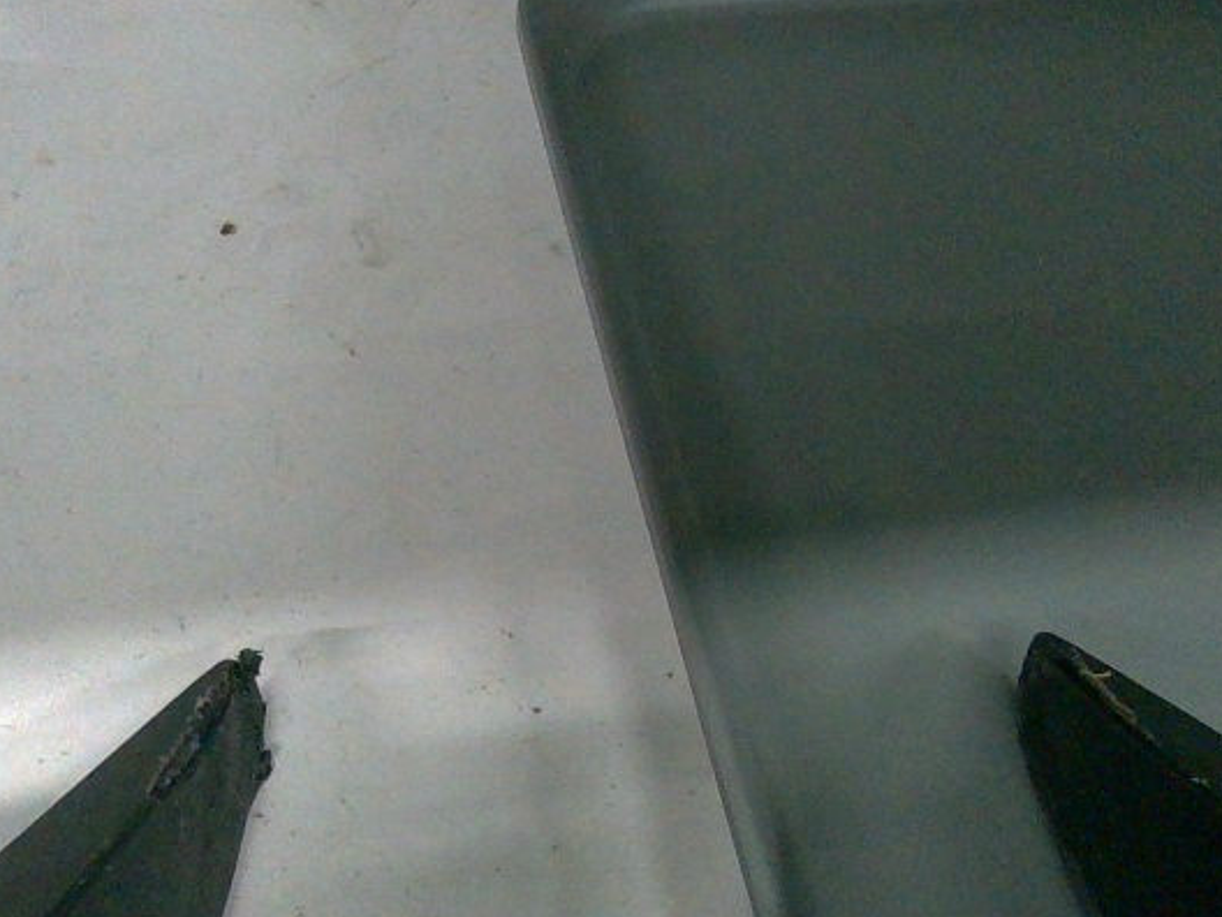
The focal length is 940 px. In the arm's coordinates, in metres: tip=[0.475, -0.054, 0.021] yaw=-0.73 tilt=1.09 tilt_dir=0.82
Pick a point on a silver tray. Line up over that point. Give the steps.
Silver tray: pixel (945, 364)
Where the gripper would land: (616, 711)
Offset right in the image ≈ 0.050 m
Offset up in the image ≈ 0.050 m
Image right, in the arm's axes = (cos(yaw), sin(yaw)) = (cos(-0.73), sin(-0.73)) = (0.745, -0.667)
Image up, in the arm's axes = (-sin(yaw), cos(yaw)) = (0.667, 0.745)
Move = offset right × image right + offset up × image up = 0.050 × (0.745, -0.667) + 0.050 × (0.667, 0.745) = (0.071, 0.004) m
Target = tip + move = (0.475, -0.054) + (0.071, 0.004) = (0.546, -0.050) m
Distance to move = √(0.071² + 0.004²) = 0.071 m
Lined up before moving (within 0.02 m)? 0.071 ≥ 0.02, so no
